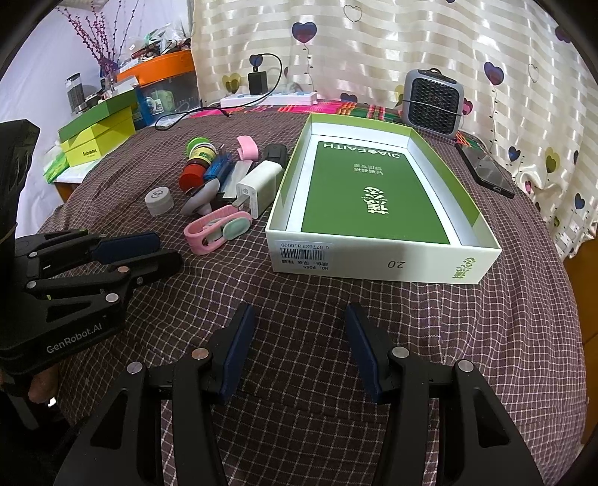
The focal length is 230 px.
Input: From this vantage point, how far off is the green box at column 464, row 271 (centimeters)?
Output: 11.8 centimeters.
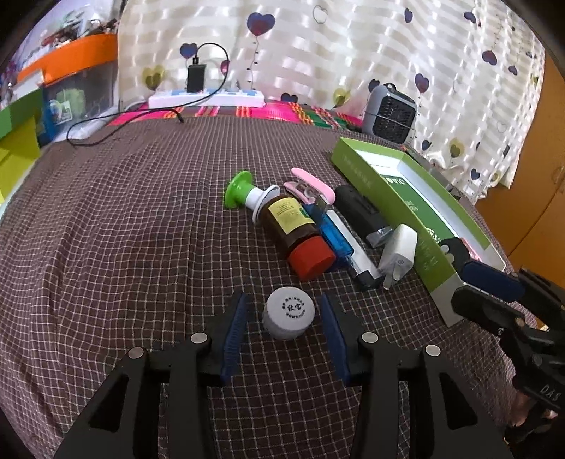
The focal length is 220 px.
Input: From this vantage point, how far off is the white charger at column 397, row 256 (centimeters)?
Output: 14.1 centimeters.
